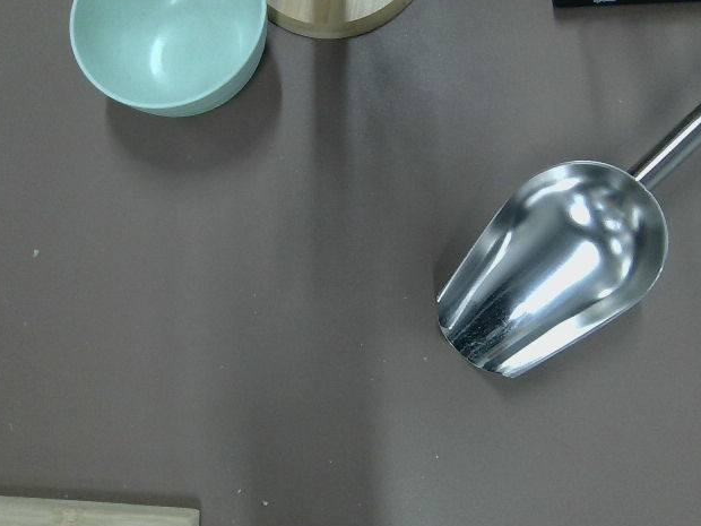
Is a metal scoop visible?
yes
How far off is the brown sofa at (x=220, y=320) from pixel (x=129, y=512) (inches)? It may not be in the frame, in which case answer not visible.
not visible
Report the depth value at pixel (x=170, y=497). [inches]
14.0 inches
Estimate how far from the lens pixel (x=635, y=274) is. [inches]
12.5 inches
